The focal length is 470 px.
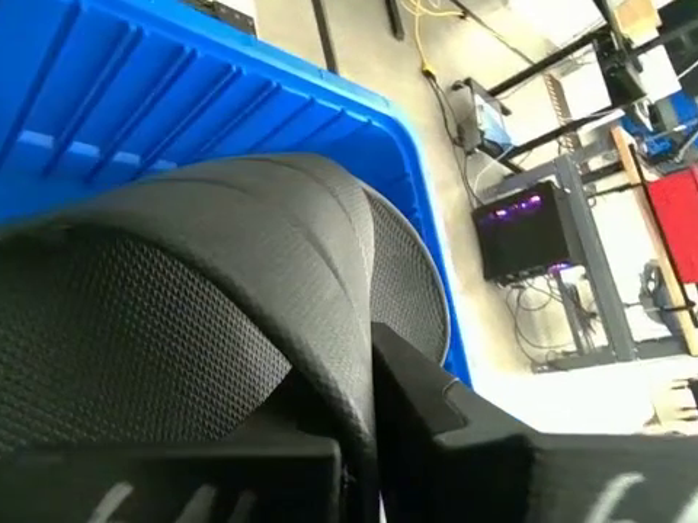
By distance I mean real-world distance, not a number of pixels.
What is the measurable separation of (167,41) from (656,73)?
328.7 cm

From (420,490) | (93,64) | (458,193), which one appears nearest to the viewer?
(420,490)

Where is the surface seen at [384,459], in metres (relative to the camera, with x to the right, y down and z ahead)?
(0.006, 0.034, 0.082)

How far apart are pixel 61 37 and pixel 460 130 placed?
332.9 centimetres

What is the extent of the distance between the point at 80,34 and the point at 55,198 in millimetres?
165

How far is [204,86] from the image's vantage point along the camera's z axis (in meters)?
0.293

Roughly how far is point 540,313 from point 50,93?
129.53 inches

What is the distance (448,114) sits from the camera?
333.4cm

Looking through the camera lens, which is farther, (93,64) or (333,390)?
(93,64)

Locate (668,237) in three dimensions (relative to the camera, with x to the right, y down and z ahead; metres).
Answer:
(1.507, -0.114, 2.352)

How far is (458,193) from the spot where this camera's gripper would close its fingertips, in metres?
3.053

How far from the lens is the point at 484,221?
3062 millimetres

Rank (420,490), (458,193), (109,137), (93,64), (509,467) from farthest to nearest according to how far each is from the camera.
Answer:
1. (458,193)
2. (109,137)
3. (93,64)
4. (420,490)
5. (509,467)

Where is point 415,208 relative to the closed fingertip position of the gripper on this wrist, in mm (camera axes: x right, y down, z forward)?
(52, -63, 292)

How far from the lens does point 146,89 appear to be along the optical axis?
283 millimetres

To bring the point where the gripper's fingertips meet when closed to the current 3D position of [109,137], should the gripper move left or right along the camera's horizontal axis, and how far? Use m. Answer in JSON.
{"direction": "left", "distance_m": 0.170}

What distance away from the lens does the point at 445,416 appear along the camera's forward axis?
0.066 meters

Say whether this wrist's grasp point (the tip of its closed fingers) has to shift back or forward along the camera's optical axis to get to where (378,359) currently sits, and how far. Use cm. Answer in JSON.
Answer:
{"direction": "back", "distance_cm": 2.3}

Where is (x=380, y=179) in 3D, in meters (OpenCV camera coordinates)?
(0.027, -0.073, 0.428)

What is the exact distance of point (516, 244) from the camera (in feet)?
9.497

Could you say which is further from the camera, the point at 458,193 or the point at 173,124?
the point at 458,193

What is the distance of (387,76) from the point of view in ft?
9.468

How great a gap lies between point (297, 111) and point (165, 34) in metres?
0.116

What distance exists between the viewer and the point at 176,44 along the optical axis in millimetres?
255

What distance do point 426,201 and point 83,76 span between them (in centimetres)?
26.3

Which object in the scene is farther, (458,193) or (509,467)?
(458,193)

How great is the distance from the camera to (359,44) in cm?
275.8
